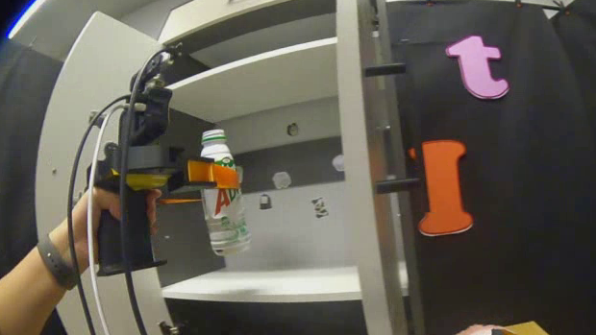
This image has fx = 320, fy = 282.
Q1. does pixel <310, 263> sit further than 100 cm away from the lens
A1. no

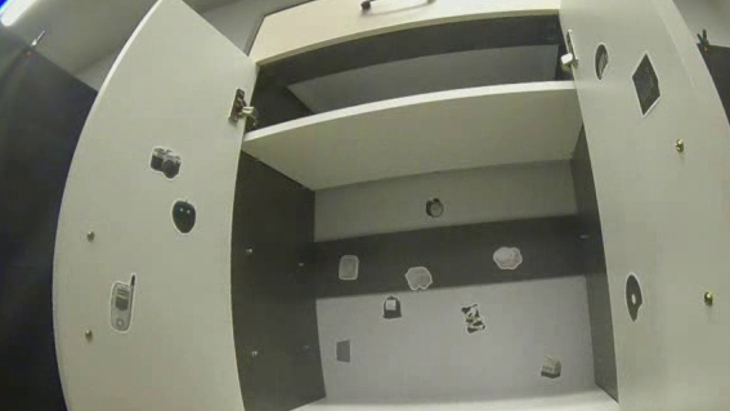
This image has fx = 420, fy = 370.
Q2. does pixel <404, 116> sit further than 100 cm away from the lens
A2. no

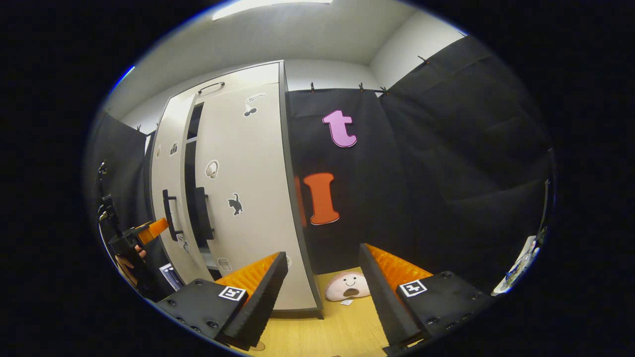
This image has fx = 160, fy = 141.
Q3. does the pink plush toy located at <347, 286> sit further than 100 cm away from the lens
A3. no

